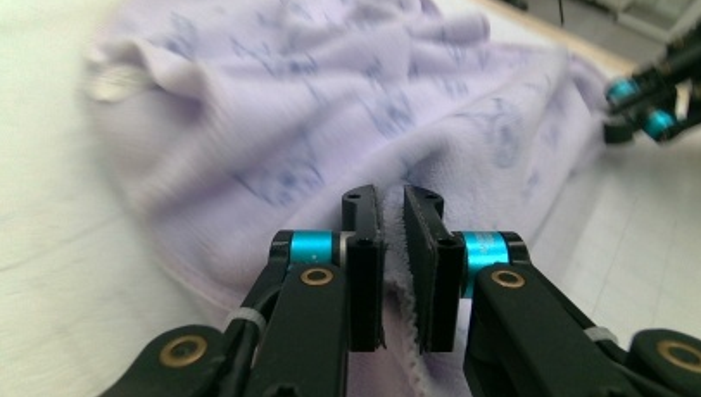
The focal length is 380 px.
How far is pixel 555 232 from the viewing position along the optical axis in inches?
7.79

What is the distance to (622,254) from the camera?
19.7cm

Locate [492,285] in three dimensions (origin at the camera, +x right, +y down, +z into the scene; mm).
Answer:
(27, 16, 70)

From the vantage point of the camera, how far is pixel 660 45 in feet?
8.140

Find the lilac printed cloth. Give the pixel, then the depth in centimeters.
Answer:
(332,104), 17.8 centimeters

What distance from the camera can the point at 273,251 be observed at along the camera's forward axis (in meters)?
0.085

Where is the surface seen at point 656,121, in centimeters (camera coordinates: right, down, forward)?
(18.2, -4.6, 21.9)

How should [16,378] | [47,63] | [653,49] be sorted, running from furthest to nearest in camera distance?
[653,49] > [47,63] > [16,378]

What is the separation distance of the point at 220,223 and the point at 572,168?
0.690 ft

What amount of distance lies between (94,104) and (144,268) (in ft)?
0.336

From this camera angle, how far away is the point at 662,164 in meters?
0.265

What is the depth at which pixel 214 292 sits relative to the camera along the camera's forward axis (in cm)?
11.9

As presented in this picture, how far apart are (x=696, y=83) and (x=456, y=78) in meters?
0.139

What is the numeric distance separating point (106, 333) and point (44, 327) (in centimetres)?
1.9

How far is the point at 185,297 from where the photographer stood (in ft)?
0.412

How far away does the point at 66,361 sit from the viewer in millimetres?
117

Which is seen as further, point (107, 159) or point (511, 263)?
point (107, 159)

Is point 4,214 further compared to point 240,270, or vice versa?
point 4,214
